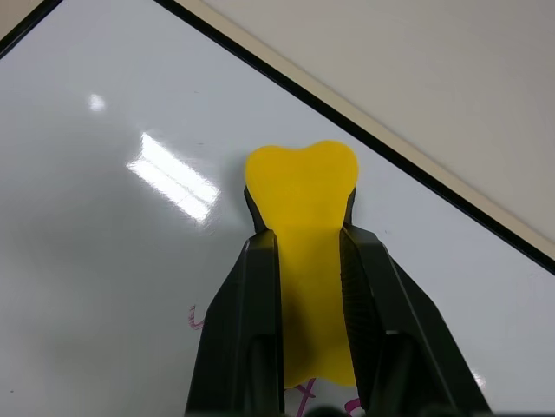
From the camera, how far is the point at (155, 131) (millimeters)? 118 millimeters
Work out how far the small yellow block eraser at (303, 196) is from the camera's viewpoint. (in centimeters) 10.1 centimeters
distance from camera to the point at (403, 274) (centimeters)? 7.4 centimeters
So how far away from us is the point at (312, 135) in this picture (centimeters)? 12.2 centimeters
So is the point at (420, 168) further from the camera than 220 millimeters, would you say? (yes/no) No
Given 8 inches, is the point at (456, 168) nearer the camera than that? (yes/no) Yes
